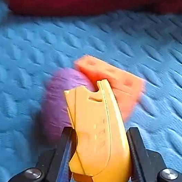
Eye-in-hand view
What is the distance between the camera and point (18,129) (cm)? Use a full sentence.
The distance between the camera and point (18,129) comes out to 18.3 cm.
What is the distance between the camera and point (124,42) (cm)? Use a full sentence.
The distance between the camera and point (124,42) comes out to 24.4 cm.
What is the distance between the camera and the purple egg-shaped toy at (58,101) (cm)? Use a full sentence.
The distance between the camera and the purple egg-shaped toy at (58,101) comes out to 16.4 cm.
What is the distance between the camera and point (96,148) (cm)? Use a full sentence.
The distance between the camera and point (96,148) comes out to 10.3 cm.
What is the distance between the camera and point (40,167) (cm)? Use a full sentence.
The distance between the camera and point (40,167) comes out to 8.8 cm.
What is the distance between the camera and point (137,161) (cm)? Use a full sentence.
The distance between the camera and point (137,161) comes out to 9.3 cm.
